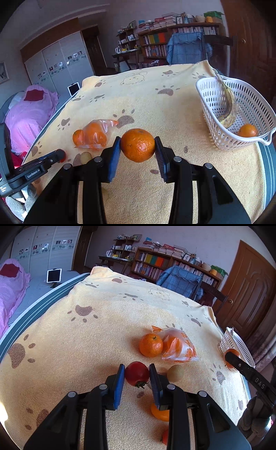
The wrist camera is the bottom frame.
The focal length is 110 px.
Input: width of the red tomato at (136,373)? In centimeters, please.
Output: 2.9
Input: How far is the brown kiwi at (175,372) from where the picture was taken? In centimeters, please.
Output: 14.6
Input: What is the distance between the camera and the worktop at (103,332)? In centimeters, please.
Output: 18.4
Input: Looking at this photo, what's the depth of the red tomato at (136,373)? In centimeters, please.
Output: 11.1
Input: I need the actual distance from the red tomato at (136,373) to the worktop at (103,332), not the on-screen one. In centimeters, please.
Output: 10.6
